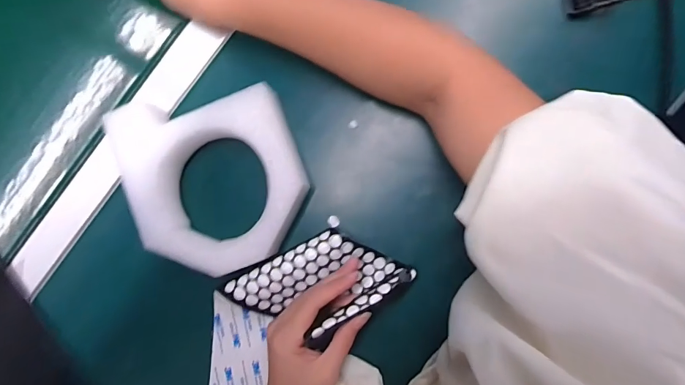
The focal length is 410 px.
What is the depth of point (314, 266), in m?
0.307
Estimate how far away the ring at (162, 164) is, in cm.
36.2
